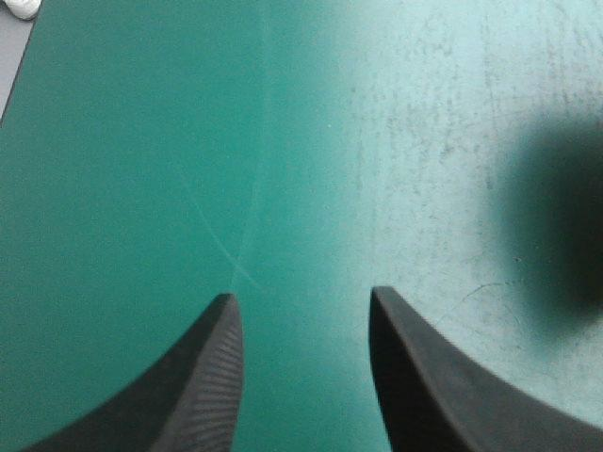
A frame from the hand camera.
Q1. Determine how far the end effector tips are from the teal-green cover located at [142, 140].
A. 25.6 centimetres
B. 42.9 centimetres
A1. A. 25.6 centimetres

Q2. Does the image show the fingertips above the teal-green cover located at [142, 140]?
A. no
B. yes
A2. A. no

